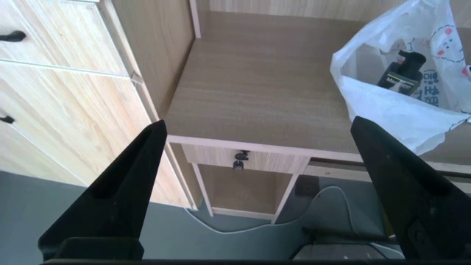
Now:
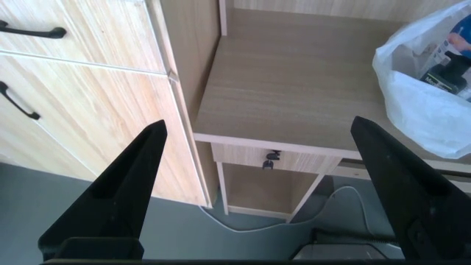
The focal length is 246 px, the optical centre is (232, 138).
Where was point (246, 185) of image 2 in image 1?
[230, 187]
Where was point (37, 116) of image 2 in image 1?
[11, 120]
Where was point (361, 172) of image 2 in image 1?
[333, 171]
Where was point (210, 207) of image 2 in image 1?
[195, 209]
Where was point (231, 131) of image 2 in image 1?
[198, 132]
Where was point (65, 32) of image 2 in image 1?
[24, 35]
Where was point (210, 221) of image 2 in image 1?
[196, 223]
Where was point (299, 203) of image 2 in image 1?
[279, 203]
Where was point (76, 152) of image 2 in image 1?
[55, 155]
